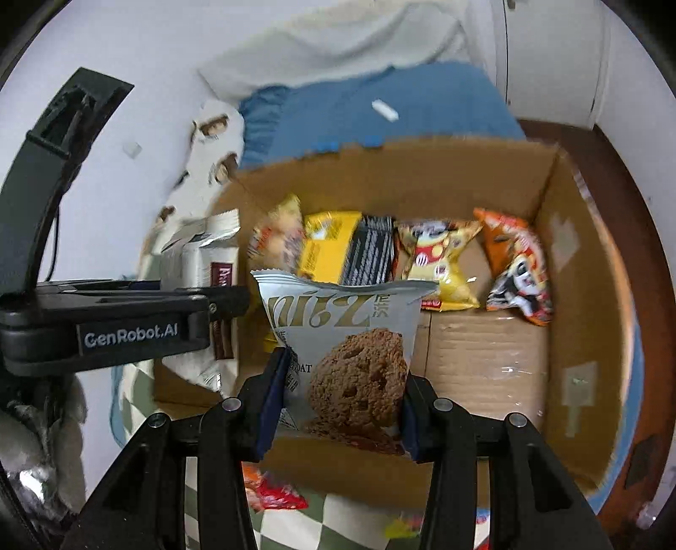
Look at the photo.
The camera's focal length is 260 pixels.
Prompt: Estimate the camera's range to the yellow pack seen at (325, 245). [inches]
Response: 9.8

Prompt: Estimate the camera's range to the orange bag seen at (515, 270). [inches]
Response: 6.9

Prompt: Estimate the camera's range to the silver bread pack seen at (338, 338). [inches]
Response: 3.9

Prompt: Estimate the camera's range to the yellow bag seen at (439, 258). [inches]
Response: 7.9

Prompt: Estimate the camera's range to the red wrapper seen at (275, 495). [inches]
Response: 8.2

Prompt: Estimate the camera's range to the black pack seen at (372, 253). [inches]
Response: 9.3

